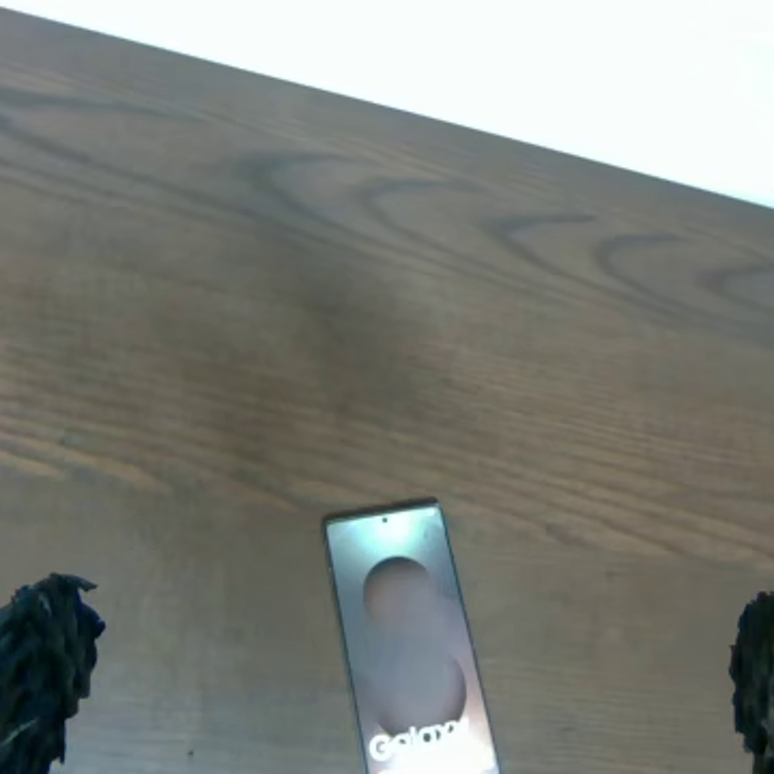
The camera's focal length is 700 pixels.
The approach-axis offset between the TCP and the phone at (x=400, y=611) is 25.0 cm.
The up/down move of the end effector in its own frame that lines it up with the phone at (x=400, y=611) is 23.6 cm down.
